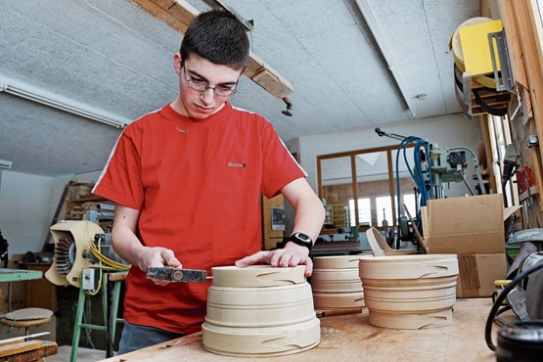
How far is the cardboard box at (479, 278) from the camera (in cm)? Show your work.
Edges: (459, 271), (507, 271)
Physical size ≈ 17.5 cm
Size in the image = 507 − 459 = 48 px
Focal length ≈ 400 px
Depth = focal length × physical size / size in the image = 400 × 17.5 / 48 = 145.8 cm
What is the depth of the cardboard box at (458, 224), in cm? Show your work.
Edges: (423, 224), (504, 224)
Physical size ≈ 31.4 cm
Size in the image = 504 − 423 = 81 px
Depth = focal length × physical size / size in the image = 400 × 31.4 / 81 = 155.1 cm
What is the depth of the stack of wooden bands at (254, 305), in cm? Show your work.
Edges: (201, 325), (320, 325)
Physical size ≈ 24.3 cm
Size in the image = 320 − 201 = 119 px
Depth = focal length × physical size / size in the image = 400 × 24.3 / 119 = 81.7 cm
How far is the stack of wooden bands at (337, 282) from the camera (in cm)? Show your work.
Edges: (338, 255), (338, 308)
Physical size ≈ 16.2 cm
Size in the image = 308 − 255 = 53 px
Depth = focal length × physical size / size in the image = 400 × 16.2 / 53 = 122.3 cm
